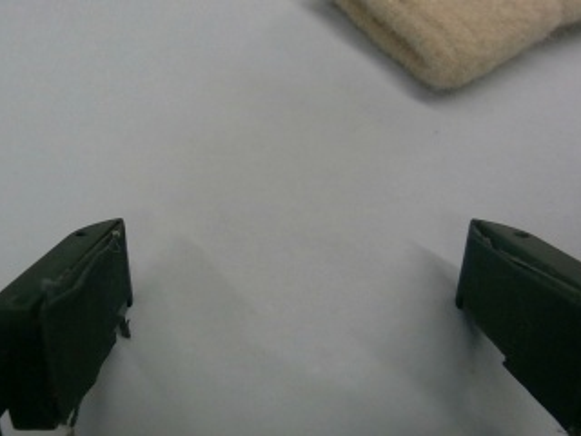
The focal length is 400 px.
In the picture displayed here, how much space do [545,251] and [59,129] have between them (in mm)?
135

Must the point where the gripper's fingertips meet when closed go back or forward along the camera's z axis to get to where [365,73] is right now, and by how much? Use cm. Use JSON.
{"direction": "forward", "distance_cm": 2.8}

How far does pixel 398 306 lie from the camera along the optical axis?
0.102 m

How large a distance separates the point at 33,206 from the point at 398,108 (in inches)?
4.63

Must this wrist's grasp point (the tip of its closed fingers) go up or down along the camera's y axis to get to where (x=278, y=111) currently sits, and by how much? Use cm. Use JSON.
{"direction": "up", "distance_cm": 4.1}

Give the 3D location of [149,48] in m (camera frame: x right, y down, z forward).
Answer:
(-0.052, -0.063, 0.142)

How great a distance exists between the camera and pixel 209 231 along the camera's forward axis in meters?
0.108

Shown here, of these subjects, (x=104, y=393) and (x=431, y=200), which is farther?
(x=431, y=200)

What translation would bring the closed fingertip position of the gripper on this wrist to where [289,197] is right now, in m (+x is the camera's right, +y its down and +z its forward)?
(-0.001, -0.012, 0.002)

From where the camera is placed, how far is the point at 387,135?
128 millimetres

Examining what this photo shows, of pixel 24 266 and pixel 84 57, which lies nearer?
pixel 24 266

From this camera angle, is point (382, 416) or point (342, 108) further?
point (342, 108)

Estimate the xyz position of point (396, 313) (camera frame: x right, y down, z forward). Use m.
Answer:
(0.026, 0.024, 0.101)

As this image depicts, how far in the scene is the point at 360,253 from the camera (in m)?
0.108

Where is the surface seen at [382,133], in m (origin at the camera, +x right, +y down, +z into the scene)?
(0.029, -0.027, 0.128)

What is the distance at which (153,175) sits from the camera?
0.116 m

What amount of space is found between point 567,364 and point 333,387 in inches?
1.81

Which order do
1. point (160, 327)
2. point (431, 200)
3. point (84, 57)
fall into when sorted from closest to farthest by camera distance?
point (160, 327), point (431, 200), point (84, 57)

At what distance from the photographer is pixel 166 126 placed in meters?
0.125

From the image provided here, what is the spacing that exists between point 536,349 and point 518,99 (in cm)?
9.9

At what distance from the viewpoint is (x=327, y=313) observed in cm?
10.0

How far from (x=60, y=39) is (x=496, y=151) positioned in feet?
0.521

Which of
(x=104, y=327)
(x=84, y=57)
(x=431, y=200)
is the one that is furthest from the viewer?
(x=84, y=57)

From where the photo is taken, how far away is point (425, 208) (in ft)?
0.381

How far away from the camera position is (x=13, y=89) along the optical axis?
0.129 metres

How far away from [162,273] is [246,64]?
8.1cm

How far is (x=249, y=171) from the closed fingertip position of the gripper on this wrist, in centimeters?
2.5
